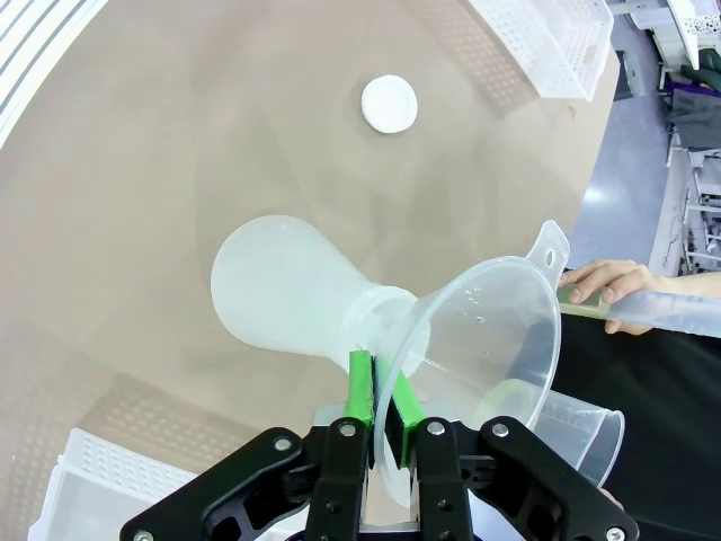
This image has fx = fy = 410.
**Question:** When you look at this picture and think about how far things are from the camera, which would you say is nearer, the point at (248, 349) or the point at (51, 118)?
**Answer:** The closer one is the point at (51, 118).

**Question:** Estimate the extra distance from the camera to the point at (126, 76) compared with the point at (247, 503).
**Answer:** Looks like 154 mm.

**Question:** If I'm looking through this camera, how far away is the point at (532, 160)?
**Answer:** The camera is 473 mm from the point at (532, 160).

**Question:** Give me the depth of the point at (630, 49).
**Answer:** 2211 mm from the camera.

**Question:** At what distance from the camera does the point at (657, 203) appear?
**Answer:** Approximately 2771 mm.

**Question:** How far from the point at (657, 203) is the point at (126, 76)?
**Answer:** They're about 3688 mm apart.

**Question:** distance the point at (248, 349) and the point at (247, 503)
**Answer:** Roughly 246 mm in a straight line.

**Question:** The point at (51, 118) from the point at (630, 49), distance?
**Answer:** Estimated: 3348 mm.

